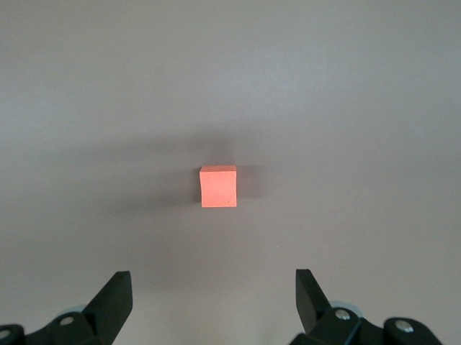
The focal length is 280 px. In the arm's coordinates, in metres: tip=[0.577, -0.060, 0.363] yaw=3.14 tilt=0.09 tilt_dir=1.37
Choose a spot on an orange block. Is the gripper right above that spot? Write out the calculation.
Orange block: at (218, 186)
Spot straight below the gripper: (227, 172)
Gap right in the picture ≈ -0.015 m
Gap up in the picture ≈ -0.024 m
Picture right, in the arm's axes = (cos(yaw), sin(yaw)) = (cos(3.14), sin(3.14)) = (-1.000, 0.002)
Picture up, in the arm's axes = (-sin(yaw), cos(yaw)) = (-0.002, -1.000)
Move = gap right * picture right + gap up * picture up = -0.015 * (-1.000, 0.002) + (-0.024) * (-0.002, -1.000) = (0.015, 0.024) m
Target = tip + move = (0.577, -0.060) + (0.015, 0.024) = (0.592, -0.036) m
Distance to move = sqrt(0.015^2 + 0.024^2) = 0.028 m
Lined up (within 0.02 m)? 0.028 >= 0.02, so no
